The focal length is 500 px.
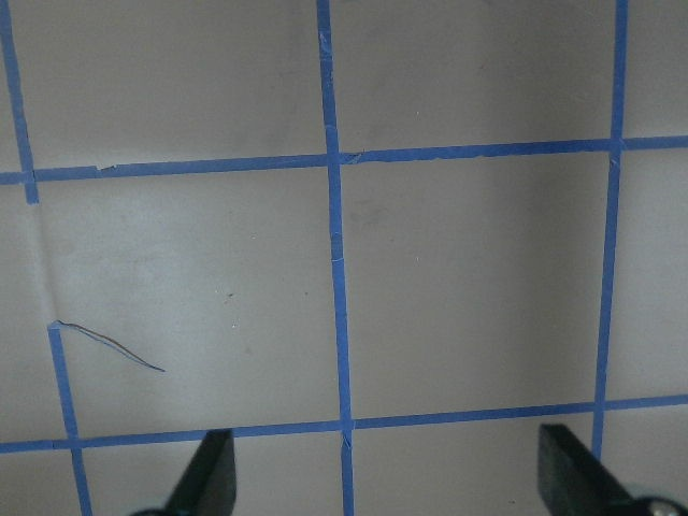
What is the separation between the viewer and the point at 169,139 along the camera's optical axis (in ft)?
1.310

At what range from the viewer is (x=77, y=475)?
0.455 meters

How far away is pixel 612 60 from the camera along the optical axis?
405mm

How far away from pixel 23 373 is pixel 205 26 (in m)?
0.334

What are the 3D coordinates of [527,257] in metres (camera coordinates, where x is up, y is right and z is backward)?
(-0.002, 0.155, -0.436)

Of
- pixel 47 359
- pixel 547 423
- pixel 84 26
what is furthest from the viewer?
pixel 547 423

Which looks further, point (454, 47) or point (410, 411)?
point (410, 411)

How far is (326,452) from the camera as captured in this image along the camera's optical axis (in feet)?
1.521

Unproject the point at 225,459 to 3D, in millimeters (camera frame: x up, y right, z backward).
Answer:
(-55, -34, -134)

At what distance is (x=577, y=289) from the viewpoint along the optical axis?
444mm

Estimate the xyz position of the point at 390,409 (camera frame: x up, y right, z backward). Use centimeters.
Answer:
(-14.2, 3.7, -45.8)

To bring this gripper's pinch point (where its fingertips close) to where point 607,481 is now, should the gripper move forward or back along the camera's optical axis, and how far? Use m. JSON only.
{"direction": "back", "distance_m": 0.047}

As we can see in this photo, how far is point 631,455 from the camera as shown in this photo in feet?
1.581

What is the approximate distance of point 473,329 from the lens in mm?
447

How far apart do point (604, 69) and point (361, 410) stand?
1.178ft

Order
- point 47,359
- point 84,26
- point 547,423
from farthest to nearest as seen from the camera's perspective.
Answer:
1. point 547,423
2. point 47,359
3. point 84,26

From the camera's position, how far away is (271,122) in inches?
15.79

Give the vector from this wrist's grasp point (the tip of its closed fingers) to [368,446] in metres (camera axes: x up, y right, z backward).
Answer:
(-0.119, 0.006, -0.305)

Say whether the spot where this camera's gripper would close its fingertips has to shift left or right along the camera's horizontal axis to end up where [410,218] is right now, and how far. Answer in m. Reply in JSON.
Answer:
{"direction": "right", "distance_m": 0.040}

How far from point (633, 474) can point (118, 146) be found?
1.844 ft

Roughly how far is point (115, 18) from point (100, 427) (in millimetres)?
346

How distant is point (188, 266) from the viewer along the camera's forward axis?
0.421m

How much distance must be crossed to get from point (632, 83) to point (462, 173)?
158 millimetres

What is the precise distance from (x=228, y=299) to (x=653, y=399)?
40.8cm

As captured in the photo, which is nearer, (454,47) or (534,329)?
(454,47)

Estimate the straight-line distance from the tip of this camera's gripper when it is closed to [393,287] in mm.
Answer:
279
